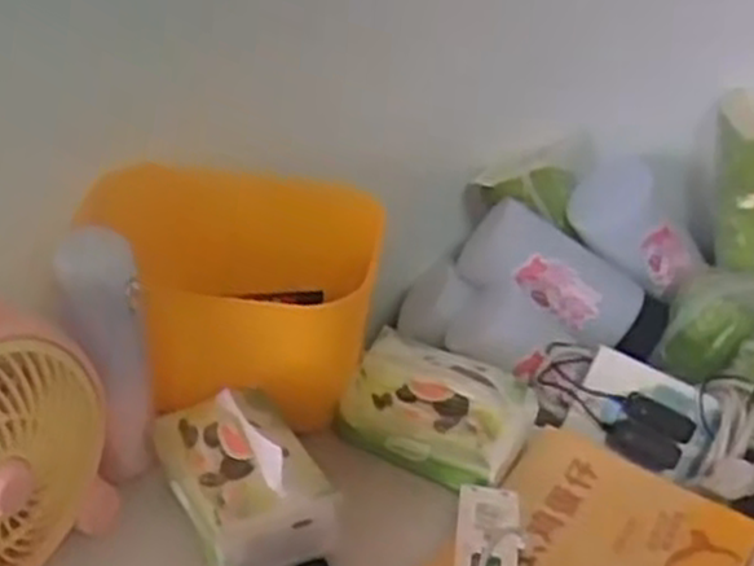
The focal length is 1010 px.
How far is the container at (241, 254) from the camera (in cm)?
86.6
